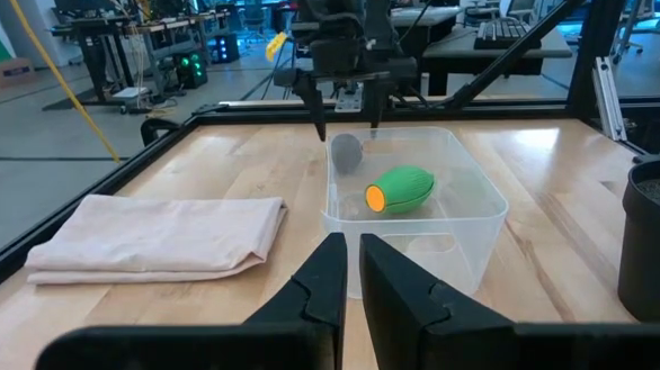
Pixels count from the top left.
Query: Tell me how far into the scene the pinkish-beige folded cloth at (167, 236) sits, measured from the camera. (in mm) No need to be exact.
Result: approx. 363 mm
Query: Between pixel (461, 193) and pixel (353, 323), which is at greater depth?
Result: pixel (461, 193)
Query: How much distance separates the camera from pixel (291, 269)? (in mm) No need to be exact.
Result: approx. 335 mm
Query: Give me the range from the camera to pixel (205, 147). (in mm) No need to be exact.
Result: approx. 619 mm
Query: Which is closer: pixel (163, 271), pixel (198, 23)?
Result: pixel (163, 271)
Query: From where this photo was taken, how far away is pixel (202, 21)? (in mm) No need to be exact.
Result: approx. 4543 mm
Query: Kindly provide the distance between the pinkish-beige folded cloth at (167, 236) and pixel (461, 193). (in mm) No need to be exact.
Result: approx. 296 mm
